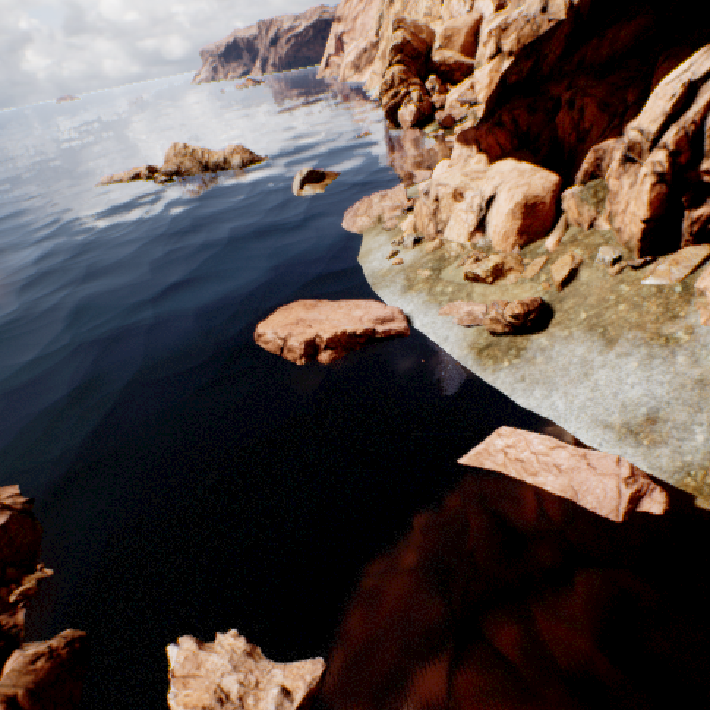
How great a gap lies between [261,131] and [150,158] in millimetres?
13866

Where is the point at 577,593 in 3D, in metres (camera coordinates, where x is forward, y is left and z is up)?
(7.74, -3.82, -4.12)

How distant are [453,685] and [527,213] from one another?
43.4ft

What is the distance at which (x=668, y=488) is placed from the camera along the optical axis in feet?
30.4

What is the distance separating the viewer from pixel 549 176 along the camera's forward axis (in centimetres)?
1555

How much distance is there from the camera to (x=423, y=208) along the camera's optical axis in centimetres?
1958

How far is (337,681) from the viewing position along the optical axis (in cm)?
712

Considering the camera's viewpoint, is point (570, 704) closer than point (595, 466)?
Yes

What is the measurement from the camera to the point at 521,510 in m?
9.28

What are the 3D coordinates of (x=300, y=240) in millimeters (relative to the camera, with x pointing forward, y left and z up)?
(24959, 2821, 5818)

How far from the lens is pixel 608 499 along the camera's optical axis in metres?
9.00

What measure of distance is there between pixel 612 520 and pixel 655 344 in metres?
4.58

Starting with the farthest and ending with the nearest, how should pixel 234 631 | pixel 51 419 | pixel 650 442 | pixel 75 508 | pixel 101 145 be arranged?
1. pixel 101 145
2. pixel 51 419
3. pixel 75 508
4. pixel 650 442
5. pixel 234 631

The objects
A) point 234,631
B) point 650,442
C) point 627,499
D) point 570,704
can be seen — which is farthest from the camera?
point 650,442

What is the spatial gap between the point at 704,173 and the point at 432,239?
9569mm

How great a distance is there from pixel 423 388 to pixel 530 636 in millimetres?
6889

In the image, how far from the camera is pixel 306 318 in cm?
1651

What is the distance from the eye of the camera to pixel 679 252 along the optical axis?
11.9 meters

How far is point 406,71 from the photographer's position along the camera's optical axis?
44.8m

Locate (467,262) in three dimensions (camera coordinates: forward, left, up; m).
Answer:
(16.69, -3.92, 3.13)

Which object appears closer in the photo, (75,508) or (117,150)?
(75,508)

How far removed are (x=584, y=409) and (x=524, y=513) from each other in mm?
3296
